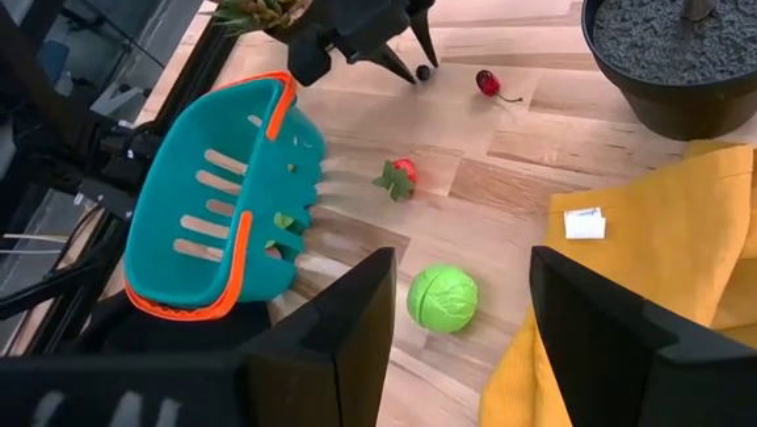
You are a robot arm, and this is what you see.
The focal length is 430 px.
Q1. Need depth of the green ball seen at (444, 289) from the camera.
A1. roughly 11.8 inches

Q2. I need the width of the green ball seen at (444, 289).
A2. roughly 1.9 inches

